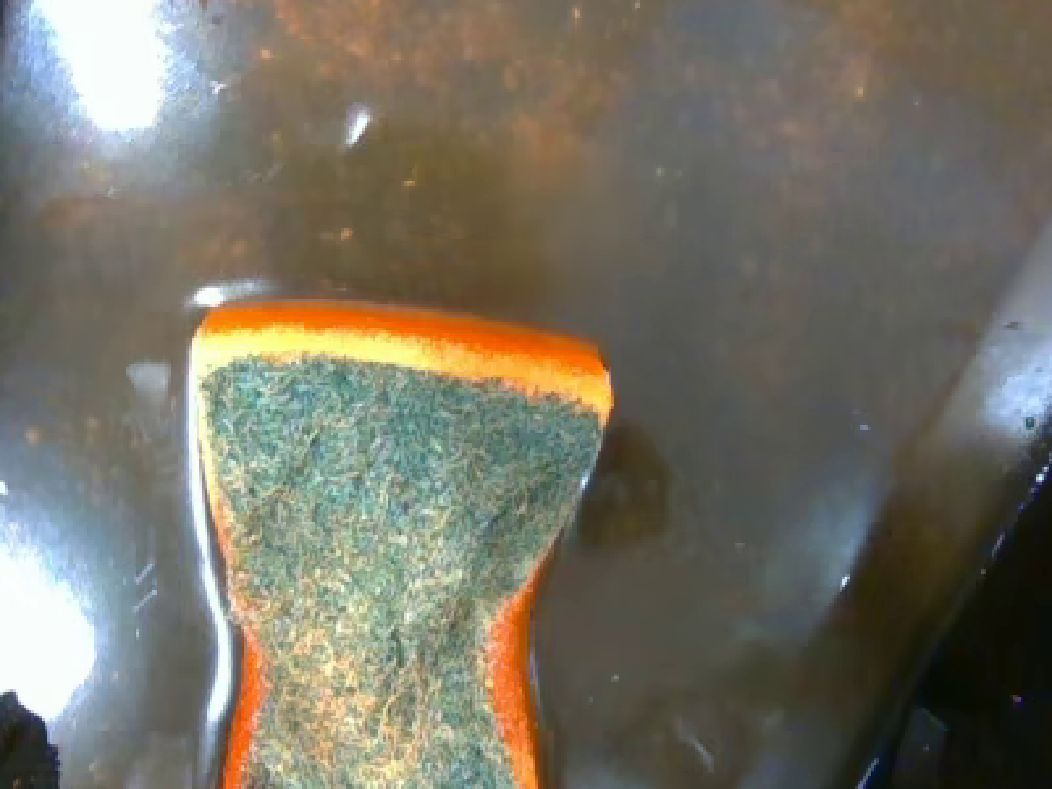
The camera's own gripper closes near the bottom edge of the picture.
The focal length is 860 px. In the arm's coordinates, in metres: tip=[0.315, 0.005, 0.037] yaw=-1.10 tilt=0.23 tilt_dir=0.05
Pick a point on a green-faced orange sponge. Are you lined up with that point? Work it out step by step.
Green-faced orange sponge: at (381, 606)
Spot straight below the gripper: (454, 633)
Offset right in the picture: about -0.010 m
Offset up in the picture: about 0.005 m
Picture right, in the arm's axes = (cos(yaw), sin(yaw)) = (cos(-1.10), sin(-1.10)) = (0.454, -0.891)
Picture up, in the arm's axes = (-sin(yaw), cos(yaw)) = (0.891, 0.454)
Move = offset right * picture right + offset up * picture up = -0.010 * (0.454, -0.891) + 0.005 * (0.891, 0.454) = (0.000, 0.011) m
Target = tip + move = (0.315, 0.005) + (0.000, 0.011) = (0.315, 0.016) m
Distance to move = sqrt(0.000^2 + 0.011^2) = 0.011 m
Lined up (within 0.02 m)? 0.011 < 0.02, so yes
